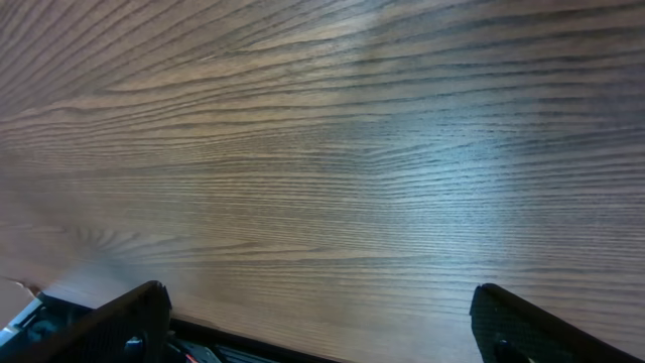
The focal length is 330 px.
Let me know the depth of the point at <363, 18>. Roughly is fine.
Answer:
The depth is 154 millimetres.
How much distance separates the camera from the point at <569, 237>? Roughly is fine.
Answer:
Depth: 181 millimetres.
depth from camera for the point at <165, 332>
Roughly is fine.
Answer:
About 95 millimetres.
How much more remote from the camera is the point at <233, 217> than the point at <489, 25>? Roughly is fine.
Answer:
by 158 millimetres
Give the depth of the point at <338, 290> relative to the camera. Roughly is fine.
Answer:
About 303 millimetres.
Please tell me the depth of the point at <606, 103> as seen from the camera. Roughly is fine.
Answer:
Around 138 millimetres.
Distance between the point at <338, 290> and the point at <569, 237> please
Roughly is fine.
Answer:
They're about 187 millimetres apart.
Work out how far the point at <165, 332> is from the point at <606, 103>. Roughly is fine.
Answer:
It's about 189 millimetres.
